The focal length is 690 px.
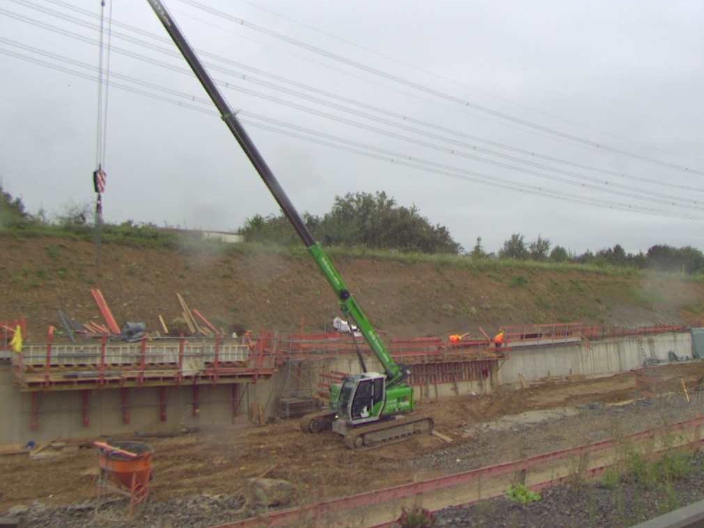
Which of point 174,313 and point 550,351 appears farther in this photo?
point 550,351

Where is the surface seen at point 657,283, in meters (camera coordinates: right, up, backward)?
(34.14, -2.08, -76.80)

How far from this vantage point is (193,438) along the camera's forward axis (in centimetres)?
2698

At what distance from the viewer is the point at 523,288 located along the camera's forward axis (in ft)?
196

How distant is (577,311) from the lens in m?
60.1

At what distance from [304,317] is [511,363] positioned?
59.8ft

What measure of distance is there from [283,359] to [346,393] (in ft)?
29.4

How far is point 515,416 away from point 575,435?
5.31m

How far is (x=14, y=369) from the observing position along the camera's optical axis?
90.9ft

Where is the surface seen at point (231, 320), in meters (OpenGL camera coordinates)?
(-6.74, -3.08, -38.64)

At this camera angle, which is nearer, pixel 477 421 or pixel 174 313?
pixel 477 421

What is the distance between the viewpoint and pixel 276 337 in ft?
108

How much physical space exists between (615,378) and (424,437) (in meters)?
23.7

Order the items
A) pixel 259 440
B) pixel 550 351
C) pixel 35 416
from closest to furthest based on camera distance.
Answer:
1. pixel 259 440
2. pixel 35 416
3. pixel 550 351

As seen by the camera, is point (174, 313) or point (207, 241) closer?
point (174, 313)

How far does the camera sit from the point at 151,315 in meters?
36.3

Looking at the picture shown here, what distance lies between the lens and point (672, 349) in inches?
2468

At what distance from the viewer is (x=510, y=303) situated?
55422 mm

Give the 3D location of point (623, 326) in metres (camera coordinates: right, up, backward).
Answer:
(24.54, -5.46, -61.73)

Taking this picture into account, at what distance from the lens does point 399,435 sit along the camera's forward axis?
2844 centimetres

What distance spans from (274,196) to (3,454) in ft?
47.9

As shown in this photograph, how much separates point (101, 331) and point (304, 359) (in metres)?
10.0

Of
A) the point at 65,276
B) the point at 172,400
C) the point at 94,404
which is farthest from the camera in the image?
the point at 65,276
